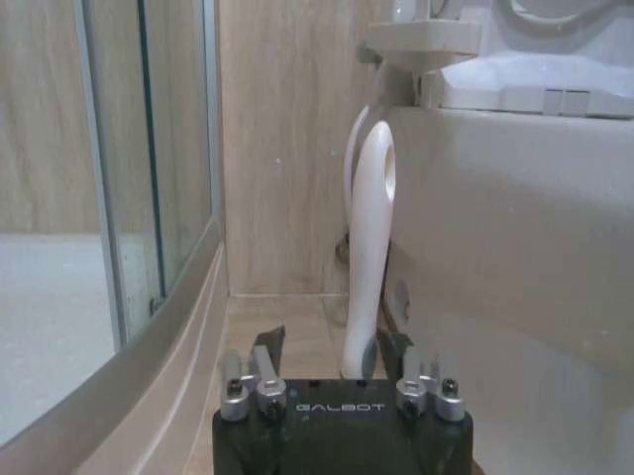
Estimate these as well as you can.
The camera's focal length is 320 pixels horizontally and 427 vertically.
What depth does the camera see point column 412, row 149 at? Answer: 21.1 inches
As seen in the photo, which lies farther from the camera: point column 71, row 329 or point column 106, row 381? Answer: Point column 71, row 329
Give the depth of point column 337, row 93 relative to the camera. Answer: 31.7 inches
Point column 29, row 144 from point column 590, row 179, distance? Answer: 41.5 inches
